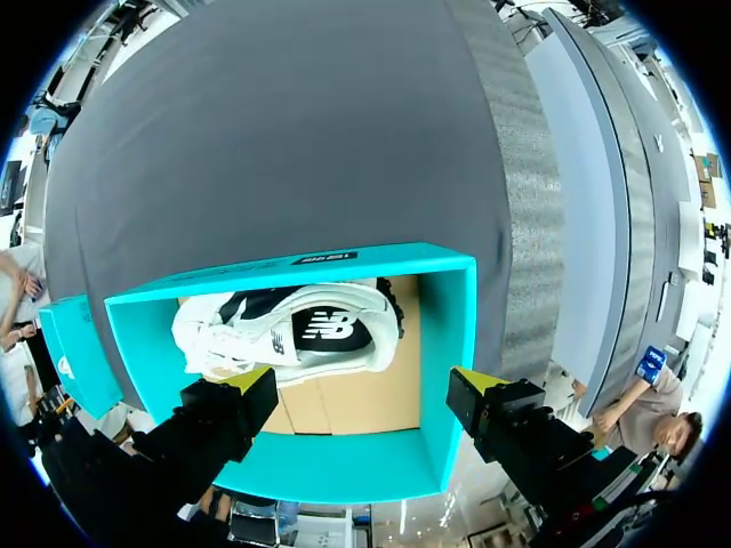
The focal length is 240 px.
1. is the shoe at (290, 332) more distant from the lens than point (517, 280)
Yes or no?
No
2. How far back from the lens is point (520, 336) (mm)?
315 mm
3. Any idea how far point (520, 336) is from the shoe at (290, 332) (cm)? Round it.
33 cm
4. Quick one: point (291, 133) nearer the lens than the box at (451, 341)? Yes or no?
No
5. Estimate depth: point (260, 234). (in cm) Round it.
28 cm
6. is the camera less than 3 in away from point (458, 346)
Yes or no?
No
